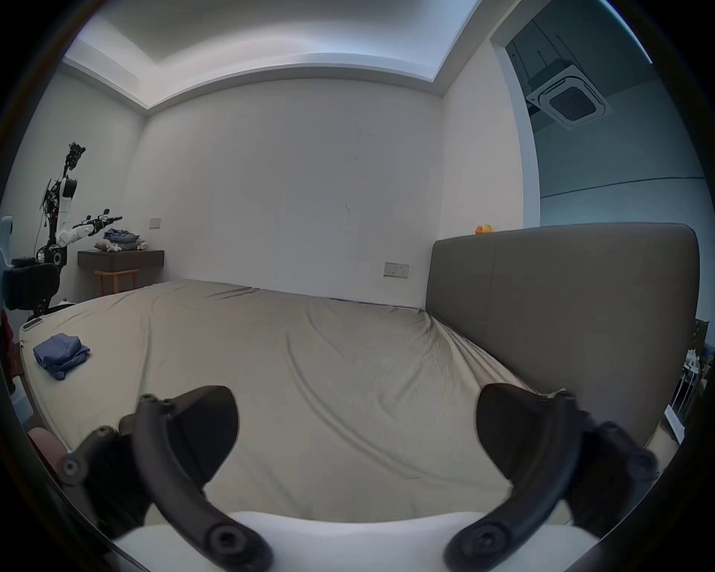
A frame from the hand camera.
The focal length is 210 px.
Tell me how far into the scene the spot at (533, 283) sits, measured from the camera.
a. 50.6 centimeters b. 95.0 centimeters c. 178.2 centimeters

a

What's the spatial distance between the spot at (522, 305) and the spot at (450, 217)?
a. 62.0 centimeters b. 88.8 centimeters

b

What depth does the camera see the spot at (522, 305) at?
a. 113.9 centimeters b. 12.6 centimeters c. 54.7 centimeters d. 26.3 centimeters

c

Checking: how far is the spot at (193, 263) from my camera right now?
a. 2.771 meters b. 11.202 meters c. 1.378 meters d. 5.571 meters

c

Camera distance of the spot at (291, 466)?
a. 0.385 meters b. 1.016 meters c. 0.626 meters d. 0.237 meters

d

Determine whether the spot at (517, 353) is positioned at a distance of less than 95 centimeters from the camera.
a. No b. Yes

b

